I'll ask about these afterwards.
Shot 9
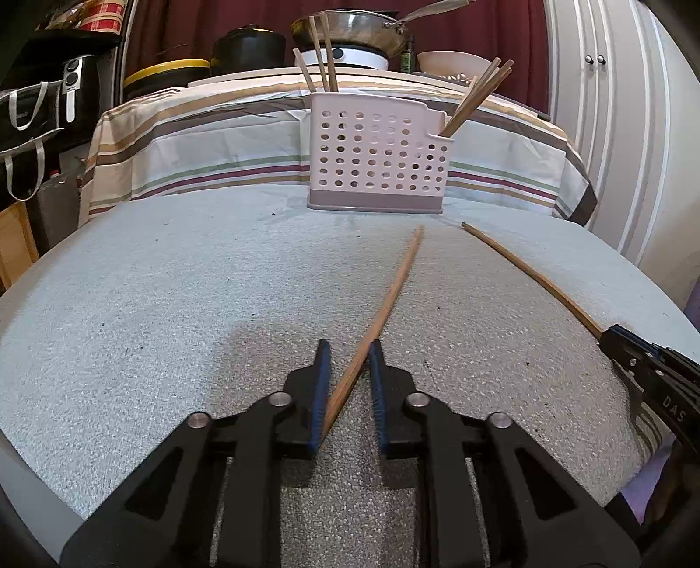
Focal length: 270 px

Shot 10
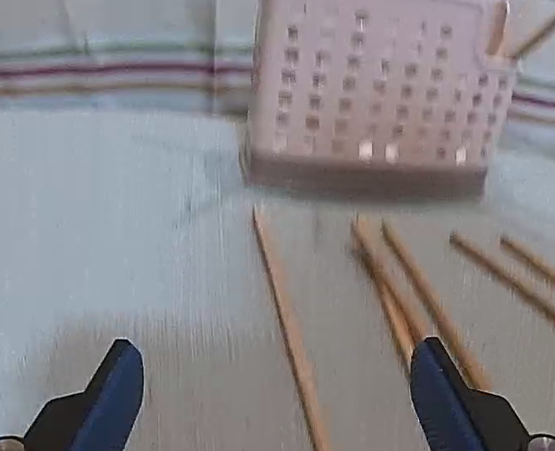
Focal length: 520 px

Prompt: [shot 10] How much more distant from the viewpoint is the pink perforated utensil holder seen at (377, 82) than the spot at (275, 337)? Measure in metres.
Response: About 0.085 m further away.

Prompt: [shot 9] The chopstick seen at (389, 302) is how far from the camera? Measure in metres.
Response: 0.168 m, roughly.

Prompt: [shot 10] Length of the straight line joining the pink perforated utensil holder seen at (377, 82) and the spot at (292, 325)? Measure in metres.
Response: Roughly 0.164 m.

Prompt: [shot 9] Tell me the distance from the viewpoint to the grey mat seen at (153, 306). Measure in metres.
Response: Its depth is about 0.146 m.

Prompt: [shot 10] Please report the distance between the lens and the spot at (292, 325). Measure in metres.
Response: I'd say 0.227 m.

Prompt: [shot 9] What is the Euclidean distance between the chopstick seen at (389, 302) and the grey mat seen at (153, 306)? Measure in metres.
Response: Approximately 0.158 m.

